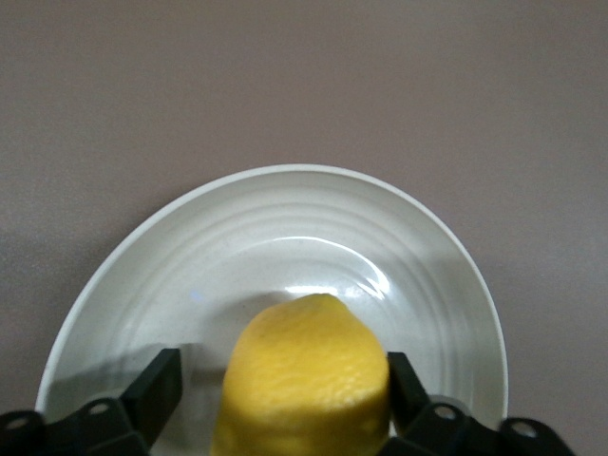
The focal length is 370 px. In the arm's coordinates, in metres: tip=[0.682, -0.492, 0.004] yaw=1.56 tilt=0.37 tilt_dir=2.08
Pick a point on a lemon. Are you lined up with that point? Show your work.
Lemon: pixel (305, 391)
Spot straight below the gripper: (283, 371)
Offset right in the picture ~ -0.007 m (measured parallel to the ground, though from here the point appears right of the landing spot)
Offset up in the picture ~ 0.008 m (measured parallel to the ground, though from here the point appears below the landing spot)
Picture right, in the arm's axes = (cos(yaw), sin(yaw)) = (cos(1.56), sin(1.56)) = (0.011, 1.000)
Picture up, in the arm's axes = (-sin(yaw), cos(yaw)) = (-1.000, 0.011)
Move = offset right * picture right + offset up * picture up = -0.007 * (0.011, 1.000) + 0.008 * (-1.000, 0.011) = (-0.008, -0.007) m
New position = tip + move = (0.682, -0.492) + (-0.008, -0.007) = (0.674, -0.499) m
Distance to move = sqrt((-0.008)**2 + (-0.007)**2) = 0.011 m
Lined up (within 0.02 m)? 0.011 < 0.02, so yes
